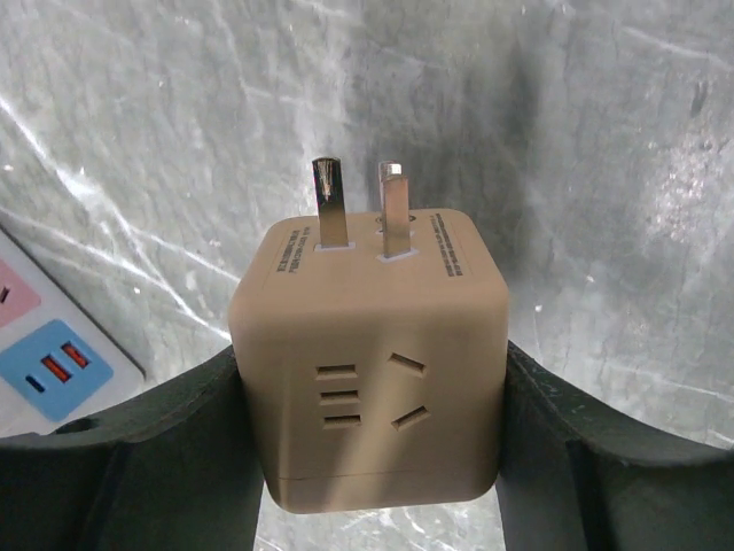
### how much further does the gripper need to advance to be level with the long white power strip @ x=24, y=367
1 centimeter

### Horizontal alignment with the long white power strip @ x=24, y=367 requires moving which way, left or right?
Left

